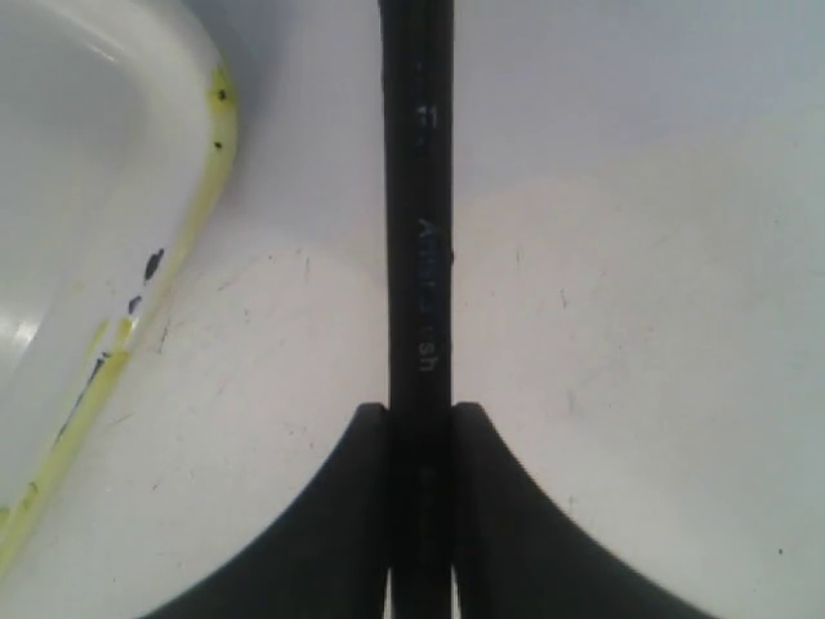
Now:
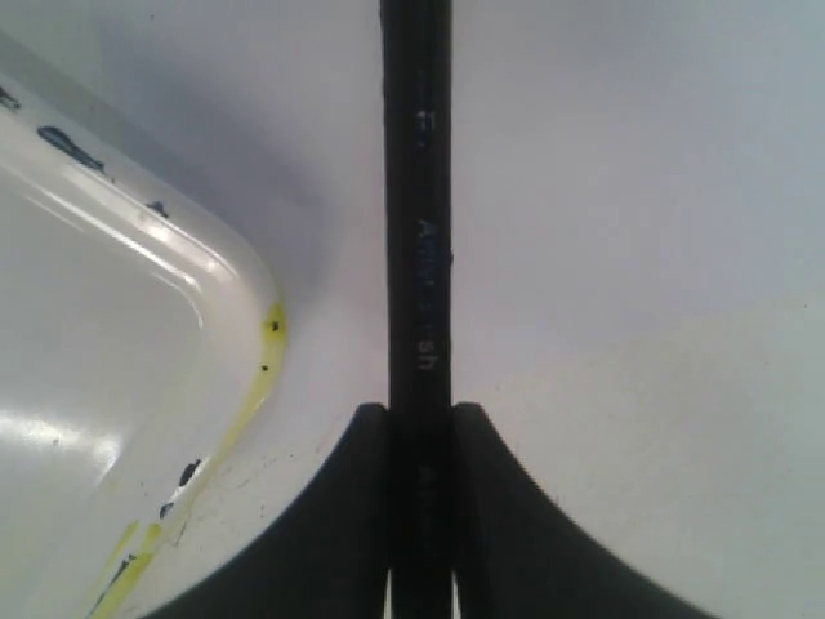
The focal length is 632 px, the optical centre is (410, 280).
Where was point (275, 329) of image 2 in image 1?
[222, 98]
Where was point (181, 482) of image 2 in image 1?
[146, 275]
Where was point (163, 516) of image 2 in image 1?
[132, 311]
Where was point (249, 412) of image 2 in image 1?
[208, 196]
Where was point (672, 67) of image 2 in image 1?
out of view
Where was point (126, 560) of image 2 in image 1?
[101, 358]
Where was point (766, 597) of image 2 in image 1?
[801, 408]
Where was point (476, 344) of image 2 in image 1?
[461, 128]
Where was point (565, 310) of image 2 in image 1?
[562, 83]
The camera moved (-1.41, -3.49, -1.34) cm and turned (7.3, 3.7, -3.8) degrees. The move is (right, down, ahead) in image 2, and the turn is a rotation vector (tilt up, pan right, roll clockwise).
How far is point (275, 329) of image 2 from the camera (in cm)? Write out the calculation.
Same point in image 1: (222, 98)
Lens distortion: small
Corrected for the turn = (222, 98) rotated by (-7.3, -3.7, 3.8) degrees = (193, 167)
Parallax in y = 167 - 329 = -162 px
Pixels from centre = 167 - 280 = -113 px
Depth = (focal length * move down - pixels from centre * move ahead) / parallax = (632 * (-3.49) - (-113) * (-1.34)) / (-162) = (-2205.68 - 151.42) / (-162) = -2357.1 / (-162) = 14.5 cm
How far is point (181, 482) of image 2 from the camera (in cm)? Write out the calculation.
Same point in image 1: (146, 275)
Lens distortion: small
Corrected for the turn = (146, 275) rotated by (-7.3, -3.7, 3.8) degrees = (93, 337)
Parallax in y = 337 - 482 = -145 px
Pixels from centre = 337 - 280 = 57 px
Depth = (focal length * move down - pixels from centre * move ahead) / parallax = (632 * (-3.49) - 57 * (-1.34)) / (-145) = (-2205.68 - (-76.38)) / (-145) = -2129.3 / (-145) = 14.7 cm
